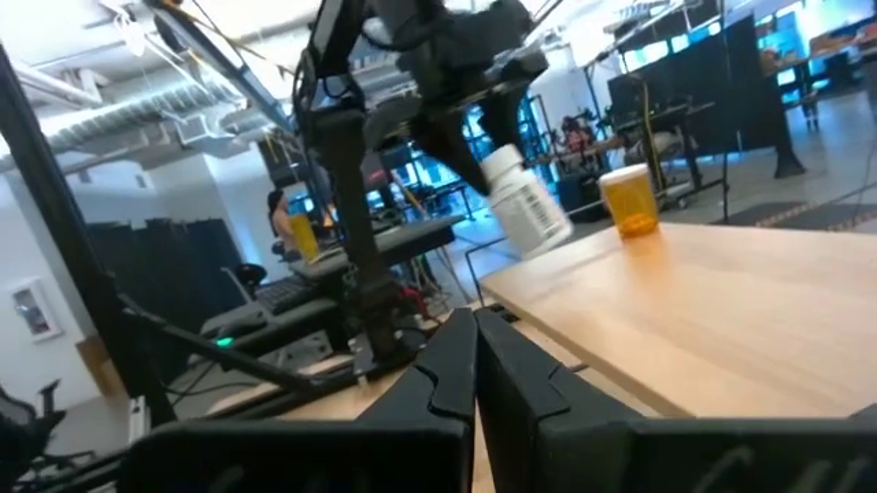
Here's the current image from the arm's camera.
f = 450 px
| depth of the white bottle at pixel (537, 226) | 37.3 cm |
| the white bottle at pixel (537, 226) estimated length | 9.5 cm |
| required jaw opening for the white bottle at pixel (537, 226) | 4.8 cm |
